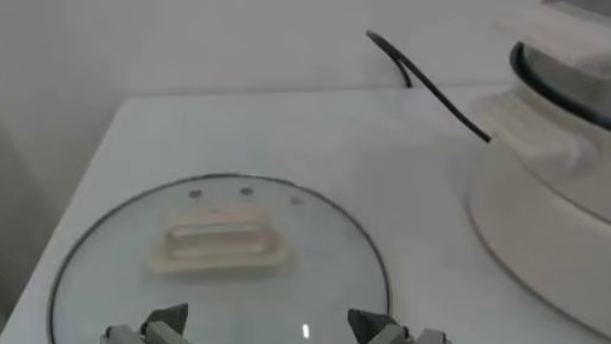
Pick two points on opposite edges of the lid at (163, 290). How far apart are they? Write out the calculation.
Actual size ≈ 28.4 cm
Edge pixels: (49, 320), (368, 238)
Size in pixels = √((368 - 49)² + (320 - 238)²) = 329 px
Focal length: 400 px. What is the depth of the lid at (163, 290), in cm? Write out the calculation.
Depth = focal length × actual size / size in pixels = 400 × 28.4 / 329 = 34.5 cm
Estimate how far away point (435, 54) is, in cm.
60.3
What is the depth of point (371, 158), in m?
0.482
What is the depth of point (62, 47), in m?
0.569
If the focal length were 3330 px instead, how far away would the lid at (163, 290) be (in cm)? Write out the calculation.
Depth = focal length × actual size / size in pixels = 3330 × 28.4 / 329 = 287.5 cm
